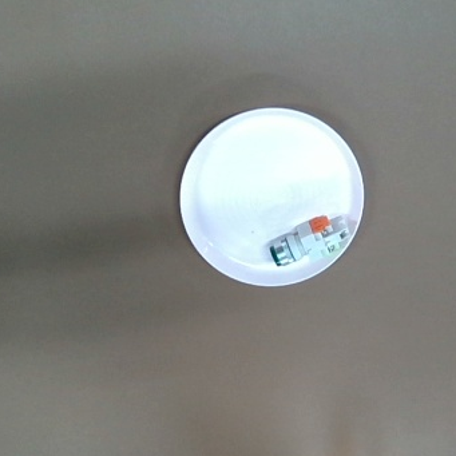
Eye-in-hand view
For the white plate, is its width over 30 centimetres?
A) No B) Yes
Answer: A)
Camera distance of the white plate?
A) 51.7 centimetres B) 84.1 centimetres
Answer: A)
